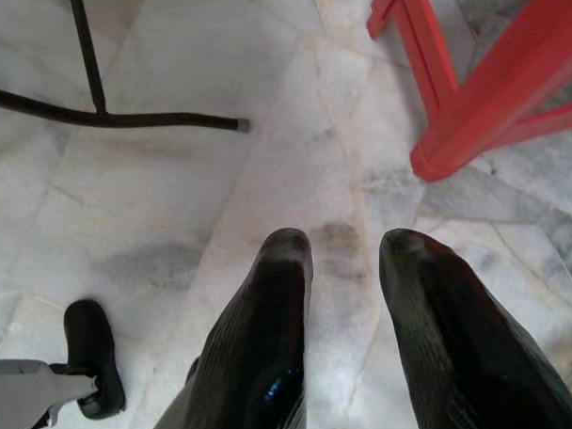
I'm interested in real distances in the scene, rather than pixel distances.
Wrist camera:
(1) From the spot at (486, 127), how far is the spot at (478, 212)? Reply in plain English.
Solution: They're about 22.9 cm apart.
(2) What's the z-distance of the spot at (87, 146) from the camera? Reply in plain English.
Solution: About 70.7 cm from the camera.
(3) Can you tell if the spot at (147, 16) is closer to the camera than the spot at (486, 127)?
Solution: nope
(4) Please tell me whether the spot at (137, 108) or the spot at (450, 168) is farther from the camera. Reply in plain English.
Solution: The more distant is the spot at (137, 108).
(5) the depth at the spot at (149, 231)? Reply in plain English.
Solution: That's 67.5 cm.
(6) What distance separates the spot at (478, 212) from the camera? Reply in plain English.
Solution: Roughly 66.5 cm.
